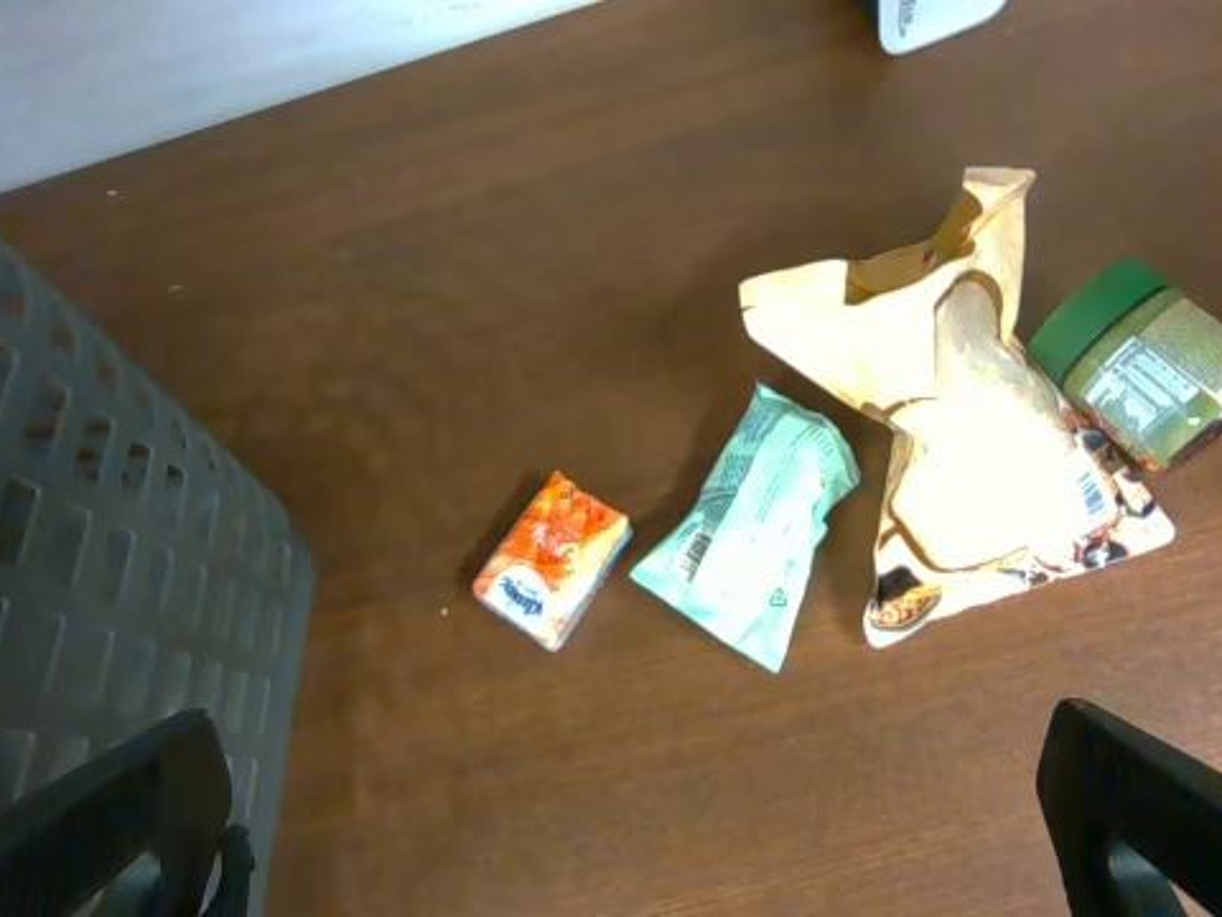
**Before the grasp: does the jar fit within a 70 millimeters grip aperture? Reply YES or NO.**
NO.

**How far away does the jar sit from the point where this was shot? Use millimeters. Digits only.**
360

**Estimate depth: the green lid. Use millimeters. Digits only.**
373

